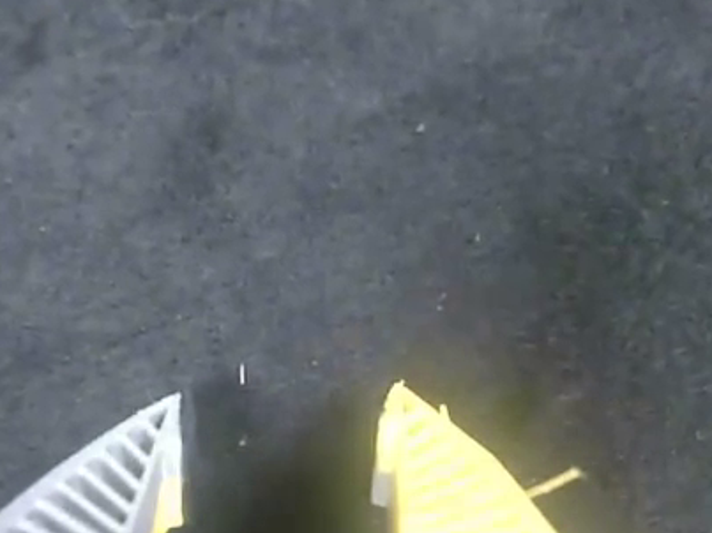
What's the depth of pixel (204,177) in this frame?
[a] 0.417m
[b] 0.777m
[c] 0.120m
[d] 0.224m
c
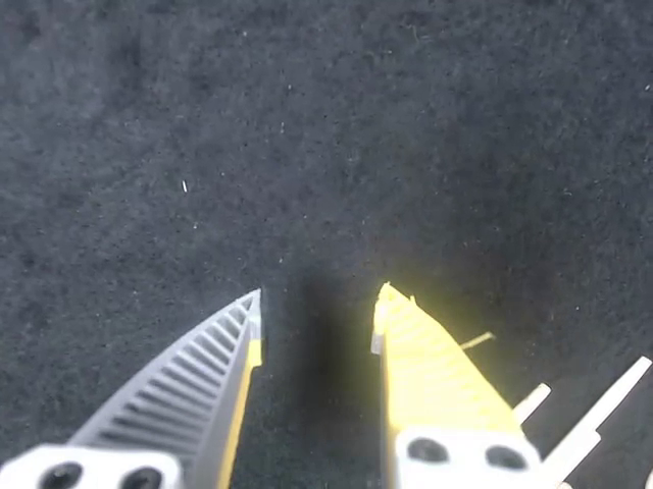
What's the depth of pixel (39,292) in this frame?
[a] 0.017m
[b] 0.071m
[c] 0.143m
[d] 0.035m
c
